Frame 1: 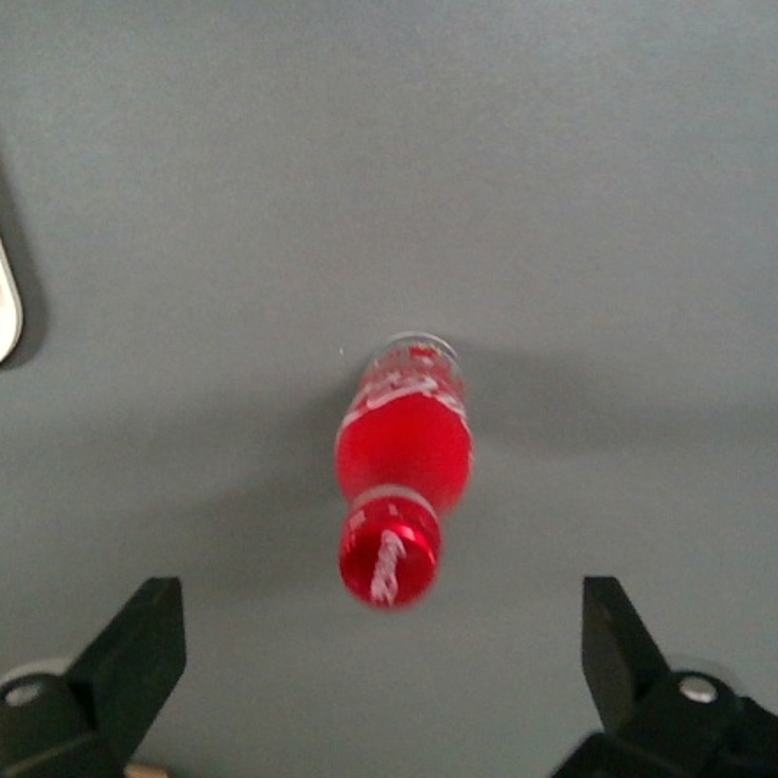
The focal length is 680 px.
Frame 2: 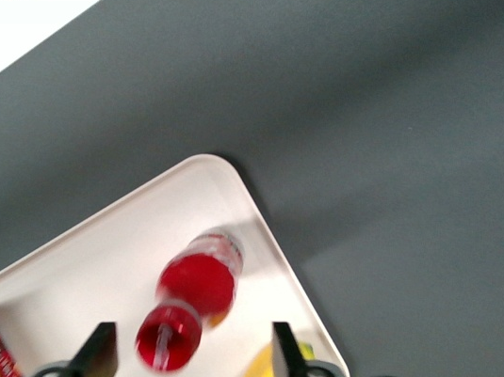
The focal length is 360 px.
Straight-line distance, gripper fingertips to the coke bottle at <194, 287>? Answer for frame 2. Something like 2.0 in.
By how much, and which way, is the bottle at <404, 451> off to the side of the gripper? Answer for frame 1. 0.2 in right, approximately.
